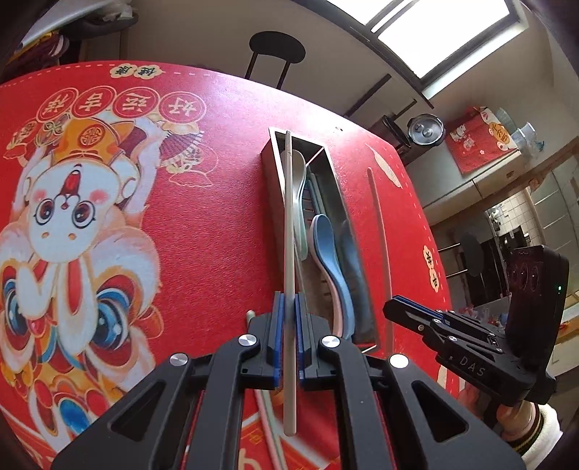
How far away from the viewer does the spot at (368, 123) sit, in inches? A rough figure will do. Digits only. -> 54
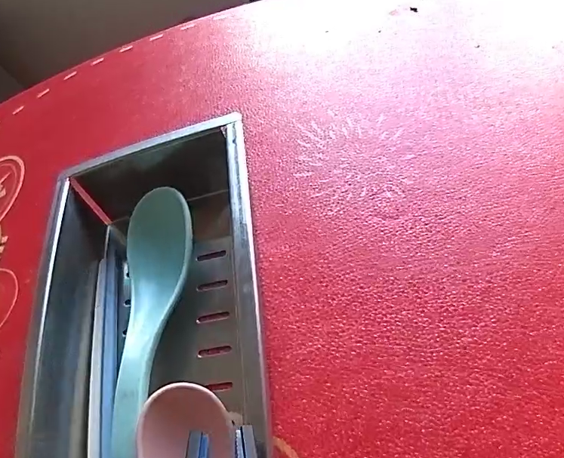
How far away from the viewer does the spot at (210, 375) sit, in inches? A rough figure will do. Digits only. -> 7
